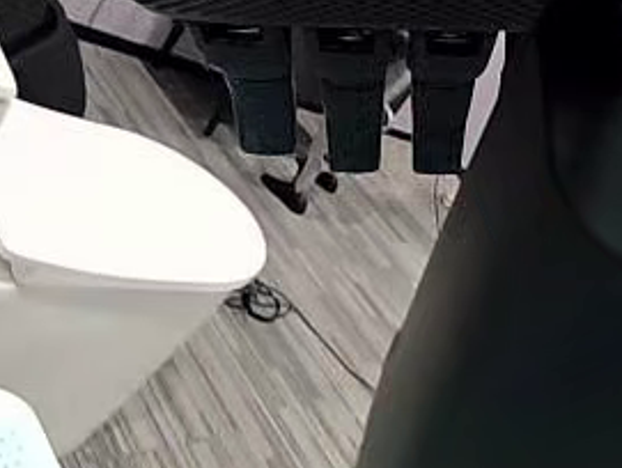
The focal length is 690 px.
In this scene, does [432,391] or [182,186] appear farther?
[182,186]

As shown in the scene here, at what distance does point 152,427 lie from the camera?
46.56 inches

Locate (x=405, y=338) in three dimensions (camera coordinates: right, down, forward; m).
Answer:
(0.014, 0.015, 0.102)

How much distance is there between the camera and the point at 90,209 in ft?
2.766

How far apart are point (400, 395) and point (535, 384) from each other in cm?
2.2

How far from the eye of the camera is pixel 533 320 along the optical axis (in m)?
0.078

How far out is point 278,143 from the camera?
0.449ft

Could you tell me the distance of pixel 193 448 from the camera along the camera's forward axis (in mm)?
1190

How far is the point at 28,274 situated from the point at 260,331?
71.8 centimetres

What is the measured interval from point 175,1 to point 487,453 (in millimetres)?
65

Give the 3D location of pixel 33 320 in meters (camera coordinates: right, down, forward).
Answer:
(-0.305, 0.092, 0.859)

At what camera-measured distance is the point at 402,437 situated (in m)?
0.094

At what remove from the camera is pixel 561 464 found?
0.266 feet

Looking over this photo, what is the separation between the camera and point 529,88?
73 mm

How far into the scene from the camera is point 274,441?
4.180ft

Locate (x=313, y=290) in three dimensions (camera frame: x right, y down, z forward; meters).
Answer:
(0.010, 0.127, 1.646)

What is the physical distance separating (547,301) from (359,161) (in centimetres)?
6.7

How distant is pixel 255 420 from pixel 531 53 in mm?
1268

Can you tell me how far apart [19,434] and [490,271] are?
43.4 centimetres
